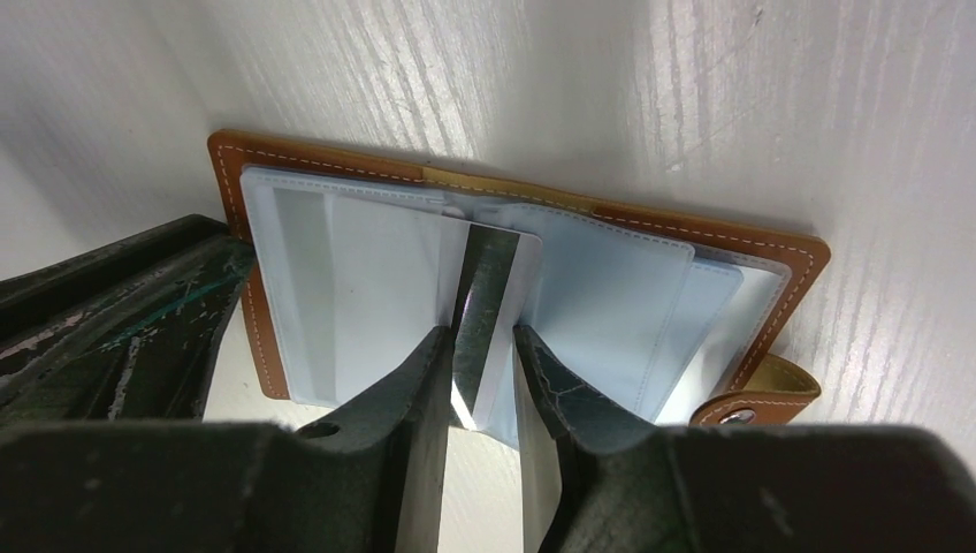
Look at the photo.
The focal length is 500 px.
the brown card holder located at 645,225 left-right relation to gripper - Right.
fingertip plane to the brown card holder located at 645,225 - 0.011 meters.
